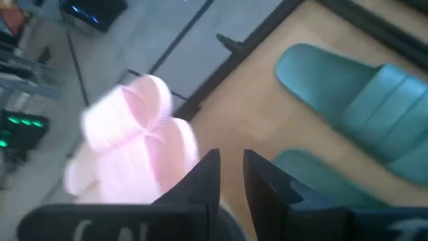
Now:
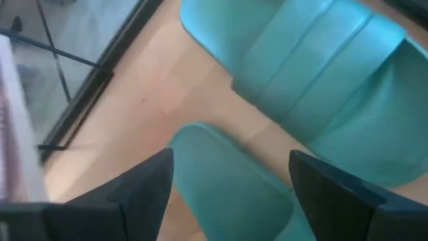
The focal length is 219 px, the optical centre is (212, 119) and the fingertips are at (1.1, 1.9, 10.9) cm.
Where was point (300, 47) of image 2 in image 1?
[384, 105]
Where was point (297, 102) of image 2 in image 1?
[385, 138]
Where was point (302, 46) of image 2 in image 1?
[385, 105]
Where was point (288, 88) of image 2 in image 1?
[378, 129]
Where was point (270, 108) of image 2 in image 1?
[368, 139]
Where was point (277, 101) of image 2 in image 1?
[371, 136]
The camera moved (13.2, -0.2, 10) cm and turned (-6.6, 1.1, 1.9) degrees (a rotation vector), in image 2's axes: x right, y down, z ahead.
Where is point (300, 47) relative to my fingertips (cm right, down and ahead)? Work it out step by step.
Same point in image 1: (384, 105)
Lens distortion: small
Without the rotation = (384, 105) rotated by (6.6, -1.1, -1.9) degrees = (379, 74)
Parallax in x = 379 − 300 = 79 px
Pixels from centre = 379 − 212 = 167 px
Depth = (focal length × move right − pixels from centre × move ahead) / parallax = (219 × 13.2 − 167 × 10) / 79 = (2890.8 − 1670) / 79 = 1220.8 / 79 = 15.5 cm
Right of the camera = (x − centre x) × depth / focal length = (300 − 212) × 15.5 / 219 = 6.2 cm
Down from the camera = (y − centre y) × depth / focal length = (47 − 119) × 15.5 / 219 = -5.1 cm
From the fingertips = (right, down, depth) − fingertips = (6.2, -5.1, 15.5) − (1.1, 1.9, 10.9) = (5.1, -7.0, 4.6) cm
If I closed now, would that point be between the fingertips? no
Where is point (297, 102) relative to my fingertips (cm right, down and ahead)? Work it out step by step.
Same point in image 1: (385, 138)
Lens distortion: small
Without the rotation = (385, 138) rotated by (6.6, -1.1, -1.9) degrees = (378, 107)
Parallax in x = 378 − 297 = 81 px
Pixels from centre = 378 − 212 = 166 px
Depth = (focal length × move right − pixels from centre × move ahead) / parallax = (219 × 13.2 − 166 × 10) / 81 = (2890.8 − 1660) / 81 = 1230.8 / 81 = 15.2 cm
Right of the camera = (x − centre x) × depth / focal length = (297 − 212) × 15.2 / 219 = 5.9 cm
Down from the camera = (y − centre y) × depth / focal length = (102 − 119) × 15.2 / 219 = -1.2 cm
From the fingertips = (right, down, depth) − fingertips = (5.9, -1.2, 15.2) − (1.1, 1.9, 10.9) = (4.8, -3.1, 4.3) cm
If I closed now, would that point be between the fingertips? no
